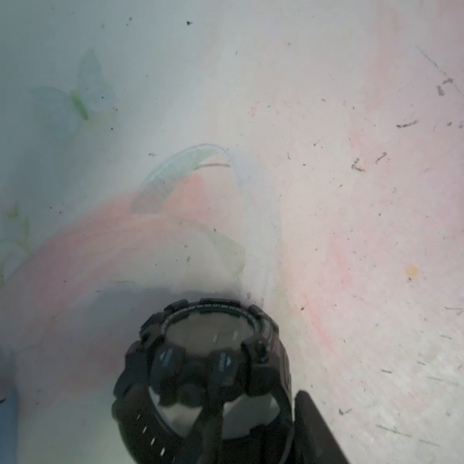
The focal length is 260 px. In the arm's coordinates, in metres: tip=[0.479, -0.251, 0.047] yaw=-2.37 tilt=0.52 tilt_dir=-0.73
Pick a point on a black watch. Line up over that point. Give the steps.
Black watch: at (205, 373)
Where the gripper would land: (260, 362)
Gap right in the image: about -0.017 m
Gap up in the image: about 0.011 m (as if seen from straight overhead; perspective puts the point's pixel below the landing spot)
Image right, in the arm's axes = (cos(yaw), sin(yaw)) = (cos(-2.37), sin(-2.37)) = (-0.717, -0.697)
Image up, in the arm's axes = (-sin(yaw), cos(yaw)) = (0.697, -0.717)
Move = gap right * image right + gap up * image up = -0.017 * (-0.717, -0.697) + 0.011 * (0.697, -0.717) = (0.020, 0.004) m
Target = tip + move = (0.479, -0.251) + (0.020, 0.004) = (0.499, -0.247) m
Length of the move = sqrt(0.020^2 + 0.004^2) = 0.02040 m
Lined up to begin with (within 0.02 m)? 0.02040 >= 0.02, so no
